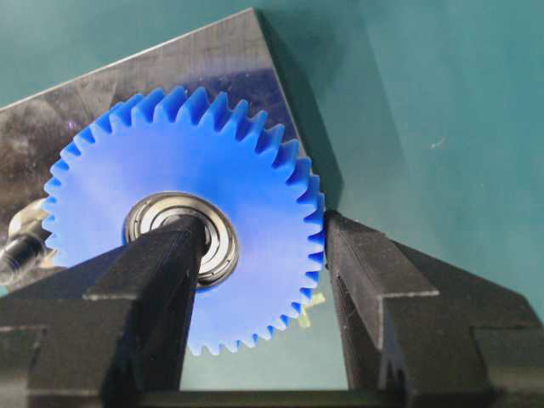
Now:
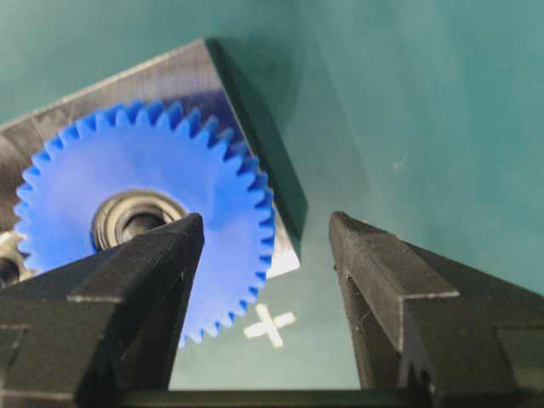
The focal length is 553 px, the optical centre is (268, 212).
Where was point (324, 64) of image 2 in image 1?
[369, 41]
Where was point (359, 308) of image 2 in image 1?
on the gripper
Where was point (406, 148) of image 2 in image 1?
[446, 130]
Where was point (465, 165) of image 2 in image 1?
[504, 149]
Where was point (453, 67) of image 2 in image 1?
[499, 49]
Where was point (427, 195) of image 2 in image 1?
[465, 179]
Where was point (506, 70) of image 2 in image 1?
out of view
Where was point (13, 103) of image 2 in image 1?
[53, 69]
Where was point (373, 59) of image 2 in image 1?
[419, 38]
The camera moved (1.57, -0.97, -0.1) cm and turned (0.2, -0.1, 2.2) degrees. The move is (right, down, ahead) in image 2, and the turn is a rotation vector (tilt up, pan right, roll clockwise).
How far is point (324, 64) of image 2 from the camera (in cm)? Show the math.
In image 1: (369, 41)
Lens distortion: small
Without the rotation = (369, 41) rotated by (-0.2, 0.1, -2.2) degrees = (363, 39)
Disparity in x = 363 - 324 = 39 px
Pixels from centre = 363 - 268 = 95 px
Depth = (focal length · move right - pixels from centre · move ahead) / disparity = (553 · 1.57 - 95 · (-0.1)) / 39 = (868.21 - (-9.5)) / 39 = 877.71 / 39 = 22.5 cm
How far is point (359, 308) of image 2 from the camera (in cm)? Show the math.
In image 1: it moves with the camera, so can't triangulate
Depth by eye ≈ 12.8 cm
